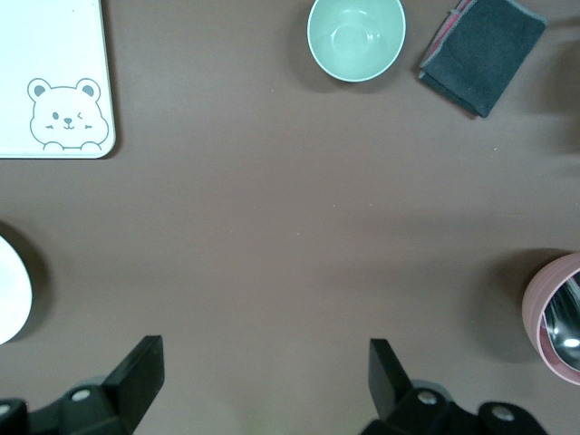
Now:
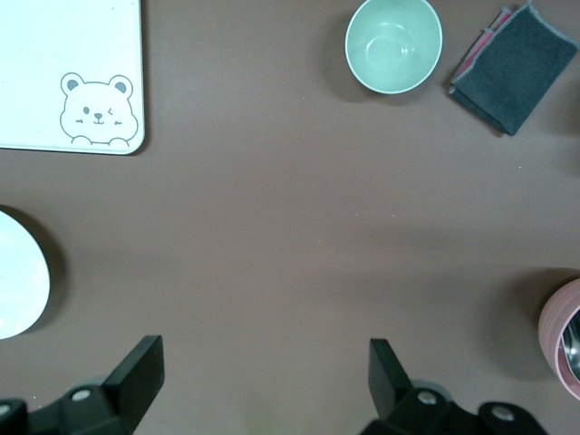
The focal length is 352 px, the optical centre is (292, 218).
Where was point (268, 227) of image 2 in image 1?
[246, 222]
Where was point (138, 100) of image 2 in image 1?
[106, 102]
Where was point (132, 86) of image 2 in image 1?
[100, 89]
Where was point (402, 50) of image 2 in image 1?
[368, 36]
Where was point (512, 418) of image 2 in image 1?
on the gripper
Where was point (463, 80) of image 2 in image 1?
[431, 63]
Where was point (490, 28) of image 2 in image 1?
[456, 9]
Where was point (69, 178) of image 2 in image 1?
[44, 185]
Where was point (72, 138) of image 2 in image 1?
[43, 144]
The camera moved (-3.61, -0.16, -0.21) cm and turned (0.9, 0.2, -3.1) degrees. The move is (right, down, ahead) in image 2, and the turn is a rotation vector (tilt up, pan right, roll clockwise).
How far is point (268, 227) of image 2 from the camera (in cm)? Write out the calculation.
Same point in image 1: (246, 222)
Lens distortion: small
With the camera's turn undone = (246, 222) rotated by (-0.9, -0.2, 3.1) degrees = (244, 225)
Disparity in x = 244 - 268 = -24 px
Pixels from centre = 244 - 292 = -48 px
Depth = (focal length × move right - pixels from centre × move ahead) / disparity = (352 × (-3.61) - (-48) × (-0.21)) / (-24) = (-1270.72 - 10.08) / (-24) = -1280.8 / (-24) = 53.4 cm
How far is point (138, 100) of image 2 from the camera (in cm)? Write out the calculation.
Same point in image 1: (106, 102)
Lens distortion: small
With the camera's turn undone = (106, 102) rotated by (-0.9, -0.2, 3.1) degrees = (112, 98)
Disparity in x = 112 - 138 = -26 px
Pixels from centre = 112 - 292 = -180 px
Depth = (focal length × move right - pixels from centre × move ahead) / disparity = (352 × (-3.61) - (-180) × (-0.21)) / (-26) = (-1270.72 - 37.8) / (-26) = -1308.52 / (-26) = 50.3 cm
